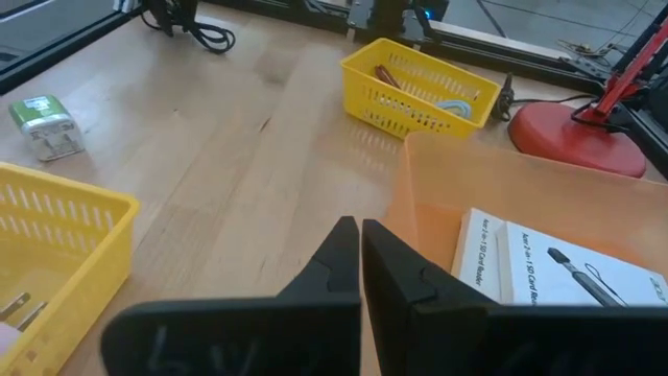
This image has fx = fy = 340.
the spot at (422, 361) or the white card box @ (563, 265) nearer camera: the spot at (422, 361)
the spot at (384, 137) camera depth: 367 millimeters
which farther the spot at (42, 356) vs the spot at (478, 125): the spot at (478, 125)
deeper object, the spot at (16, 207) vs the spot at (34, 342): the spot at (16, 207)
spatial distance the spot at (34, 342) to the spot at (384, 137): 313 millimeters
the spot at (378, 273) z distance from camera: 83 millimeters
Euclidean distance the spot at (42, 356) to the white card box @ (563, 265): 298 millimeters
